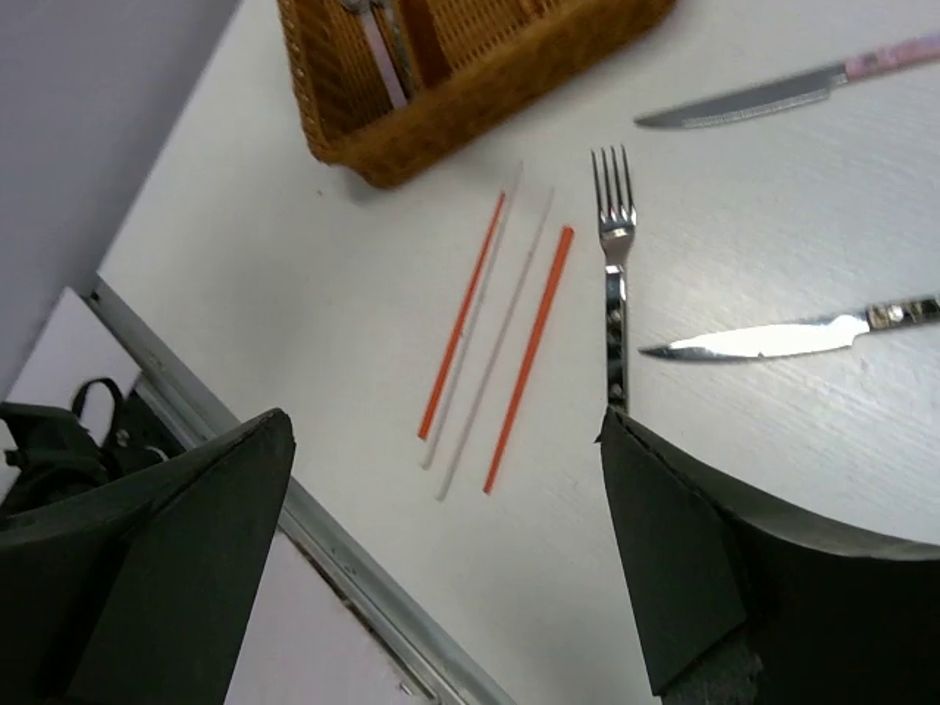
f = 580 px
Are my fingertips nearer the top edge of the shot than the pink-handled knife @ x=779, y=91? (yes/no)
no

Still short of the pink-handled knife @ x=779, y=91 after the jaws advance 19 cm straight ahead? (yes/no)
yes

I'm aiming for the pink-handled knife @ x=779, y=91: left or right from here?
right

